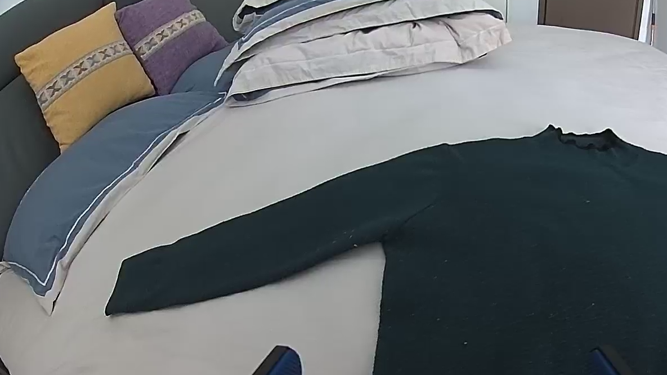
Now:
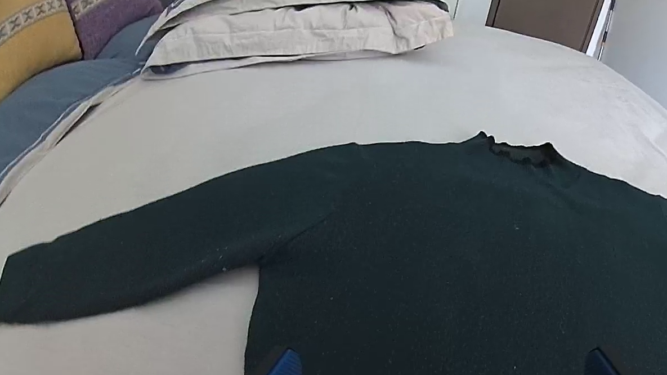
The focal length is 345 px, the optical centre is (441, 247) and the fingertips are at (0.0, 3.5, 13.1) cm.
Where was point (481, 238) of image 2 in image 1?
[559, 211]
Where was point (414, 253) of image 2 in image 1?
[507, 225]
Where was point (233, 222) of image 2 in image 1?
[354, 211]
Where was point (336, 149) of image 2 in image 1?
[430, 150]
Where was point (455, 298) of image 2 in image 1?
[541, 258]
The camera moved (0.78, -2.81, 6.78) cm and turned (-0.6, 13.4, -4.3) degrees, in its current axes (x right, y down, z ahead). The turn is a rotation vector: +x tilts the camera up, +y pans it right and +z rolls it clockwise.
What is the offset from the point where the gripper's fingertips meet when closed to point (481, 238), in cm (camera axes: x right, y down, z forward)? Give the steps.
In image 1: (559, 211)
Lens distortion: too large to triangulate
Depth by eye ≈ 28.7 cm
Right of the camera = (x − centre x) × depth / focal length = (481 − 441) × 28.7 / 345 = 3.3 cm
Down from the camera = (y − centre y) × depth / focal length = (238 − 247) × 28.7 / 345 = -0.7 cm
From the fingertips = (right, down, depth) − fingertips = (3.3, -0.7, 28.7) − (0.0, 3.5, 13.1) = (3.3, -4.2, 15.6) cm
Between the fingers? no
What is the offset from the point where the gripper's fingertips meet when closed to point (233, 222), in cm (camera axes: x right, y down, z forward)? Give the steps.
In image 1: (354, 211)
Lens distortion: too large to triangulate
Depth by eye ≈ 24.3 cm
Right of the camera ≈ -16.9 cm
Down from the camera ≈ -2.0 cm
From the fingertips = (right, down, depth) − fingertips = (-16.9, -2.0, 24.3) − (0.0, 3.5, 13.1) = (-16.9, -5.5, 11.2) cm
Between the fingers? no
